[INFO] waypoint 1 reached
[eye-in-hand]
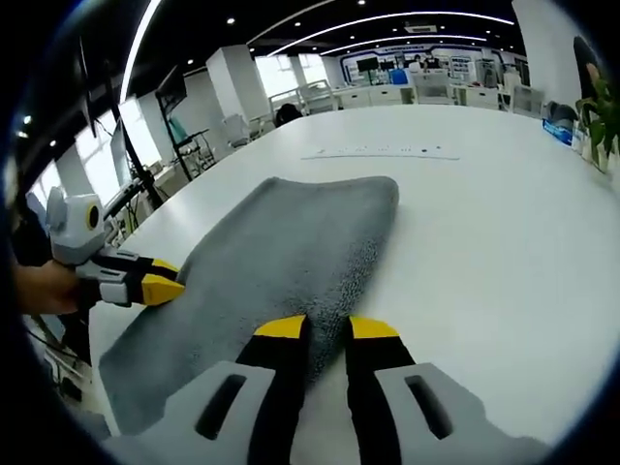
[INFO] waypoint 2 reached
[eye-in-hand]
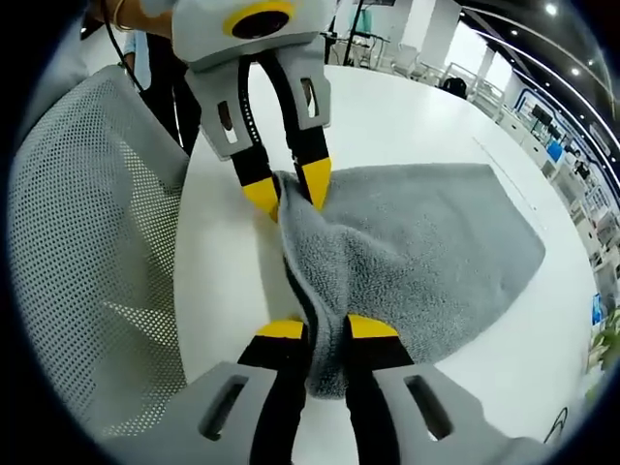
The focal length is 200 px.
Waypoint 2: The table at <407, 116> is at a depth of 34 centimetres.
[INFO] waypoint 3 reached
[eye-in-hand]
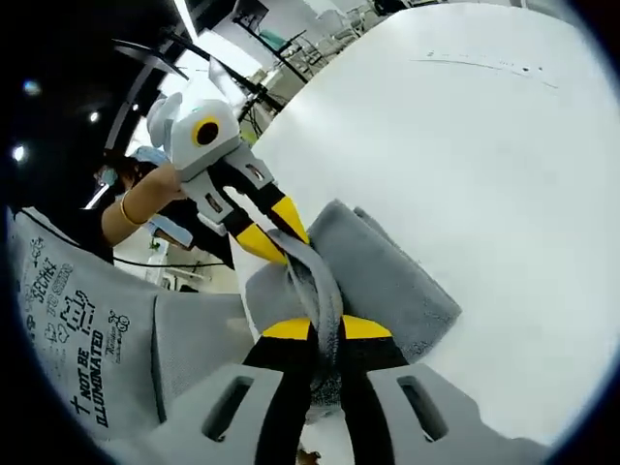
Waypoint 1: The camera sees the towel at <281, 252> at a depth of 16 centimetres.
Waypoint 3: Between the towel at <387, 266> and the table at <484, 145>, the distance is 17 centimetres.
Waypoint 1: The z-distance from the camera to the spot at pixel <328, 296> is 12 centimetres.
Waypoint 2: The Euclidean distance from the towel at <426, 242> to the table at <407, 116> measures 31 centimetres.
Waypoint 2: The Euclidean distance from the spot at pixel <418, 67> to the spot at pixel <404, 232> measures 390 centimetres.
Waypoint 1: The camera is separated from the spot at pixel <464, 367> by 7 centimetres.
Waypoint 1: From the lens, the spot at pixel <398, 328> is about 11 centimetres away.
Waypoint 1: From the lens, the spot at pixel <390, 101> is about 205 centimetres away.
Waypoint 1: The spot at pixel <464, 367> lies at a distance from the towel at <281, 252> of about 16 centimetres.
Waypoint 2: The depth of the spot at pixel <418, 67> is 243 centimetres.
